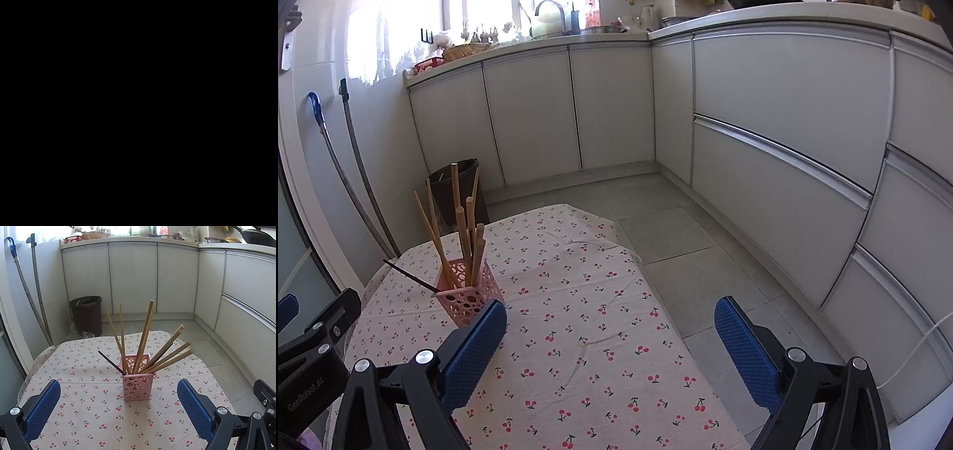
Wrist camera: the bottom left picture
<question>Can you tell how far the pink perforated holder at pixel 138,387 is from the camera? Report lengths in centimeters.</question>
<answer>It's about 32.1 cm away.</answer>
<question>What distance separates the bench at pixel 96,434 from the camera? Report lengths in centimeters.</question>
<answer>About 26.2 cm.</answer>
<question>Which sits in front relative to the camera, the point at 119,376 or the point at 66,301?</question>
<answer>It's the point at 119,376.</answer>
